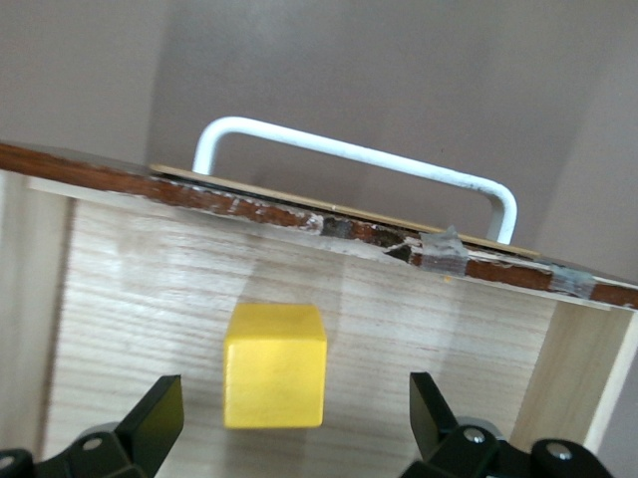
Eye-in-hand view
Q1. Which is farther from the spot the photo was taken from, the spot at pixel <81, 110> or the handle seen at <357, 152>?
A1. The spot at pixel <81, 110>.

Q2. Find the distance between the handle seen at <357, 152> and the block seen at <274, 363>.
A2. About 10.8 centimeters.

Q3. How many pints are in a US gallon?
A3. There are 8 US pints in a US gallon.

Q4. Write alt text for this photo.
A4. A yellow block sits in an open wooden drawer with a white handle, between two black gripper fingers.

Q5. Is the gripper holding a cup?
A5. No, it isn't.

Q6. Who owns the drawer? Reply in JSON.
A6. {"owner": null, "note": "can't tell from the photo"}

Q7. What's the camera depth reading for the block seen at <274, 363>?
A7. About 17.9 centimeters.

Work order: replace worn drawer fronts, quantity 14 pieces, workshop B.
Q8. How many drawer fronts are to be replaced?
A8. The work order lists 14 drawer fronts to be replaced.

